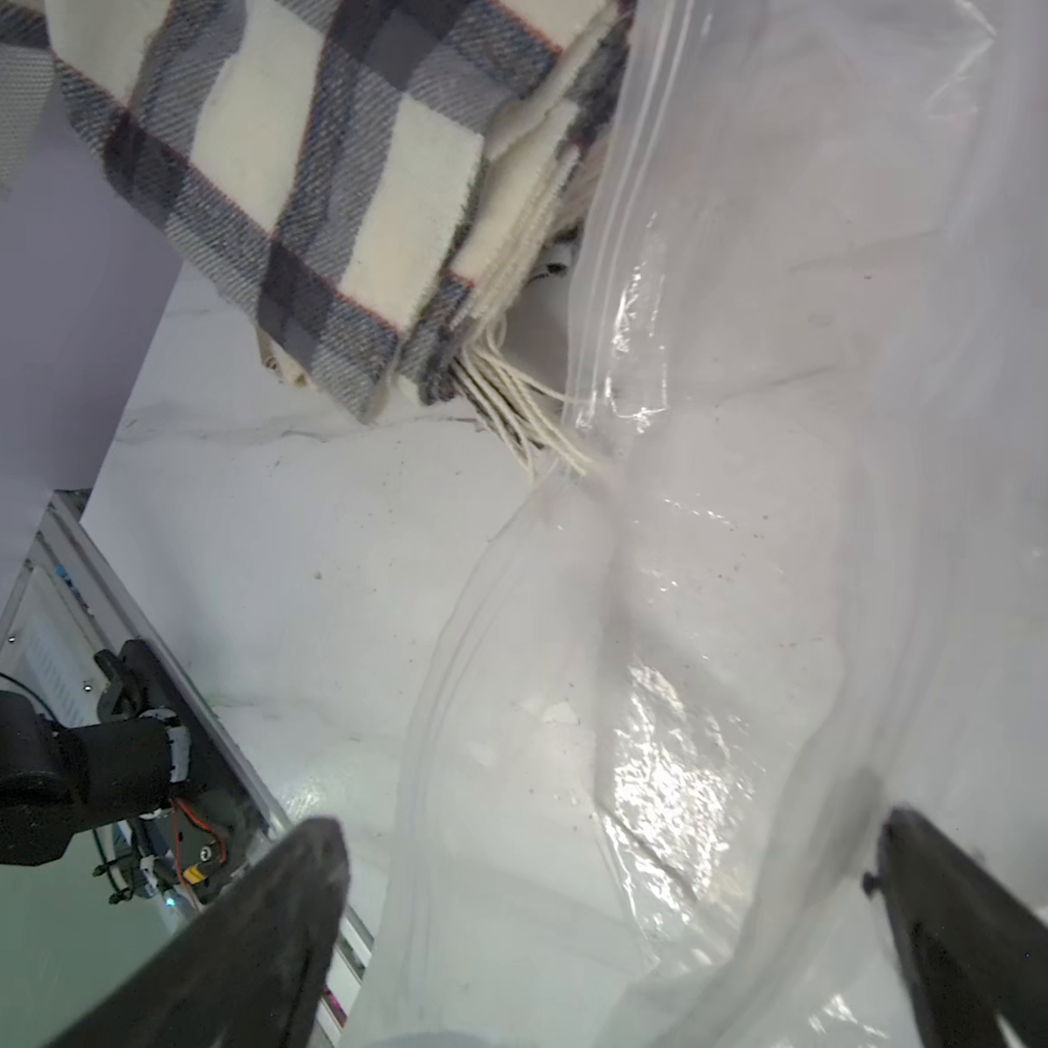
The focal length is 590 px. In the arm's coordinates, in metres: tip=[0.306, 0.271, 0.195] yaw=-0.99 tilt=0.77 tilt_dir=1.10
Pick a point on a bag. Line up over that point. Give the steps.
Bag: at (863, 454)
Spot straight below the gripper: (786, 720)
Offset right in the picture ≈ 0.039 m
Offset up in the picture ≈ 0.106 m
Picture right, in the arm's axes = (cos(yaw), sin(yaw)) = (cos(-0.99), sin(-0.99)) = (0.549, -0.836)
Picture up, in the arm's axes = (-sin(yaw), cos(yaw)) = (0.836, 0.549)
Move = offset right × picture right + offset up × picture up = 0.039 × (0.549, -0.836) + 0.106 × (0.836, 0.549) = (0.110, 0.026) m
Target = tip + move = (0.306, 0.271) + (0.110, 0.026) = (0.416, 0.297) m
Distance to move = √(0.110² + 0.026²) = 0.113 m
Lined up before moving (within 0.02 m)? 0.113 ≥ 0.02, so no
